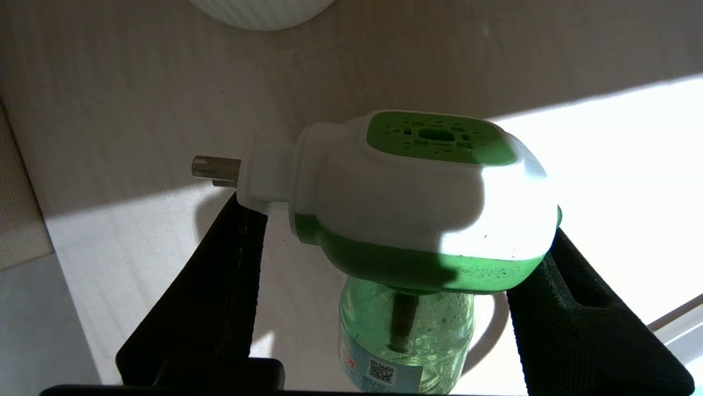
true distance pixel <181, 232> to the green liquid bottle at <406, 330>: 13 centimetres
lens-to-green liquid bottle at <406, 330> distance: 11 centimetres
measured depth of pixel <181, 232>: 18 centimetres
pixel <311, 81> camera distance: 17 centimetres
depth of pixel <109, 39>: 17 centimetres
pixel <168, 149> camera depth: 17 centimetres
